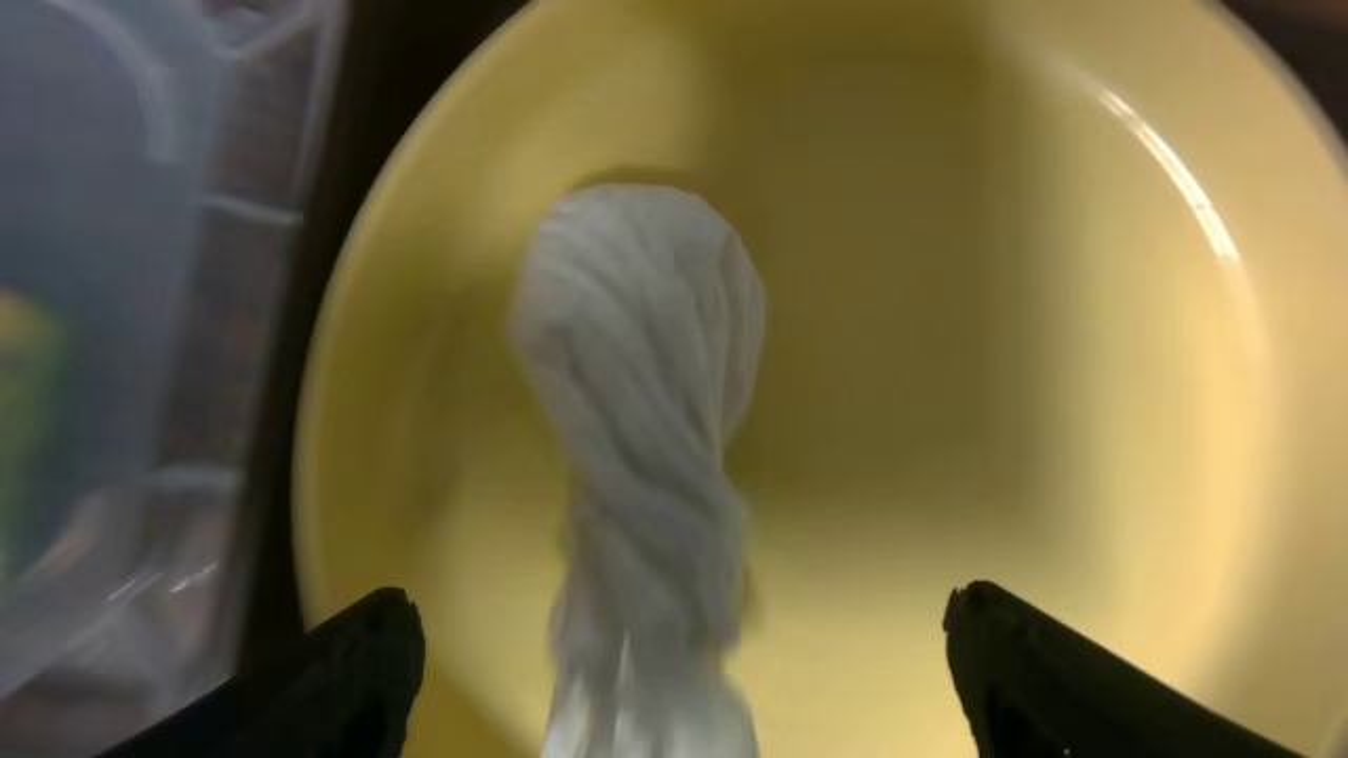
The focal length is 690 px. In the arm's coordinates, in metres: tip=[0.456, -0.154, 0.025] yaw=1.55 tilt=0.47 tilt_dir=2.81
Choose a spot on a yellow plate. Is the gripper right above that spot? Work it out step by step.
Yellow plate: pixel (1022, 180)
Spot straight below the gripper: (656, 585)
Error right in the image: about 0.071 m
Error up in the image: about 0.072 m
Image right, in the arm's axes = (cos(yaw), sin(yaw)) = (cos(1.55), sin(1.55)) = (0.021, 1.000)
Image up, in the arm's axes = (-sin(yaw), cos(yaw)) = (-1.000, 0.021)
Move = error right * image right + error up * image up = 0.071 * (0.021, 1.000) + 0.072 * (-1.000, 0.021) = (-0.071, 0.073) m
Goal = tip + move = (0.456, -0.154) + (-0.071, 0.073) = (0.385, -0.081) m
Length of the move = sqrt((-0.071)^2 + 0.073^2) = 0.102 m
Lined up (within 0.02 m)? 0.102 >= 0.02, so no
